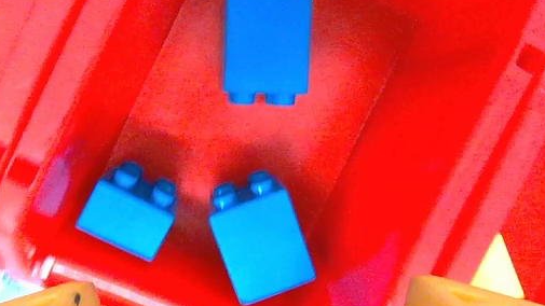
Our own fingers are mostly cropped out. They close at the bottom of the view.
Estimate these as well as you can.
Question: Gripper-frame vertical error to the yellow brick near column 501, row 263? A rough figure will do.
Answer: Down 0.05 m.

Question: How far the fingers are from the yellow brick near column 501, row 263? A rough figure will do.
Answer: Roughly 0.13 m.

